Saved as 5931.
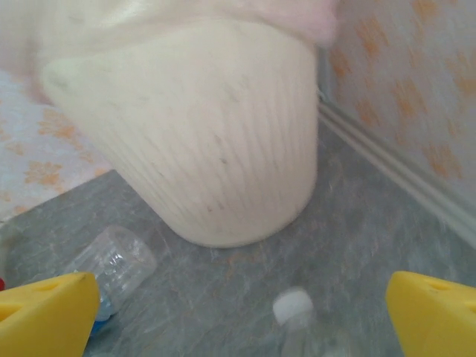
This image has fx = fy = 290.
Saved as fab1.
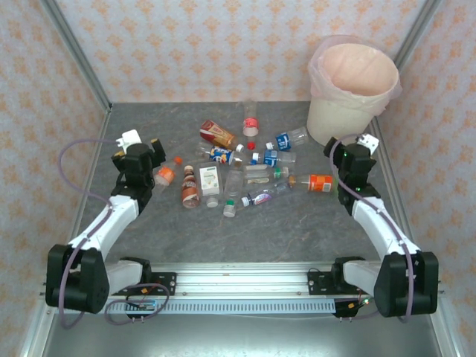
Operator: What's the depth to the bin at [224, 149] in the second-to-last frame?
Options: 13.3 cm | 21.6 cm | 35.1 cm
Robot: 21.6 cm
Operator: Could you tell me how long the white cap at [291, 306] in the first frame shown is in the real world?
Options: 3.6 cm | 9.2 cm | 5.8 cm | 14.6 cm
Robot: 3.6 cm
